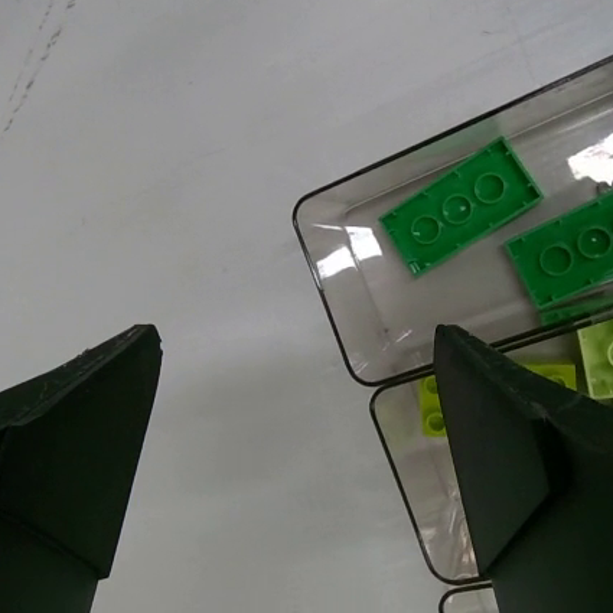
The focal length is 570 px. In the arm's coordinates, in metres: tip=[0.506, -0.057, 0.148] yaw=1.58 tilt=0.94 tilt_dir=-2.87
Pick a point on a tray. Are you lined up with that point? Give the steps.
Tray: at (580, 137)
Going straight down, the gripper lands at: (392, 309)
Gap right in the image ≈ 0.082 m
Gap up in the image ≈ 0.072 m
Image right, in the arm's axes = (cos(yaw), sin(yaw)) = (cos(1.58), sin(1.58)) = (-0.009, 1.000)
Image up, in the arm's axes = (-sin(yaw), cos(yaw)) = (-1.000, -0.009)
Move = gap right × image right + gap up × image up = 0.082 × (-0.009, 1.000) + 0.072 × (-1.000, -0.009) = (-0.073, 0.081) m
Target = tip + move = (0.506, -0.057) + (-0.073, 0.081) = (0.433, 0.024) m
Length of the move = √((-0.073)² + 0.081²) = 0.109 m
Lined up (within 0.02 m)? 0.109 ≥ 0.02, so no
